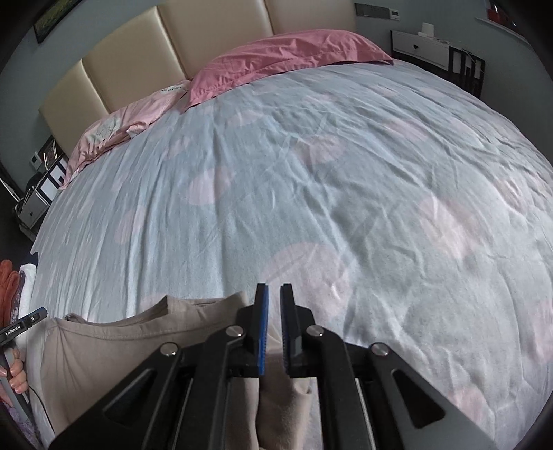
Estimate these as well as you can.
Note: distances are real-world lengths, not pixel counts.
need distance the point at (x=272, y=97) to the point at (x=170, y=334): 47.4 cm
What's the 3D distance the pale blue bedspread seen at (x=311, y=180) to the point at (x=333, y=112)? 17.6 cm
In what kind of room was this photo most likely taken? It was most likely taken in a bedroom.
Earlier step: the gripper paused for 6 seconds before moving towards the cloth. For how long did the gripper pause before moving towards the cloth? The gripper paused for 6 seconds.
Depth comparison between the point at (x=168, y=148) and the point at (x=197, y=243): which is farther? The point at (x=168, y=148)
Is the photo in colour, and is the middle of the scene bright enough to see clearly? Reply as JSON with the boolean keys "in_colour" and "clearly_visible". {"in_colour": true, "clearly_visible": true}
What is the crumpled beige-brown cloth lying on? the bed
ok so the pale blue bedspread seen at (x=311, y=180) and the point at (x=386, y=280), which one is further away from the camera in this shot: The pale blue bedspread seen at (x=311, y=180)
